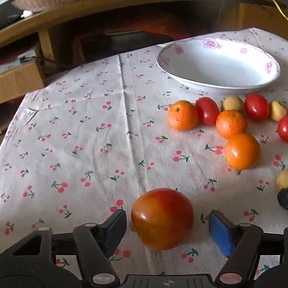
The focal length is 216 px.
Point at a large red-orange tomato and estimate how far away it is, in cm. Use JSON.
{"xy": [162, 218], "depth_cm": 12.9}
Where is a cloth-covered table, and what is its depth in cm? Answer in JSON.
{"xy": [77, 132], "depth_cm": 23.8}
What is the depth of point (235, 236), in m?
0.10
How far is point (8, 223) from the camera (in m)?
0.16
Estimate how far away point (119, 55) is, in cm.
36.7
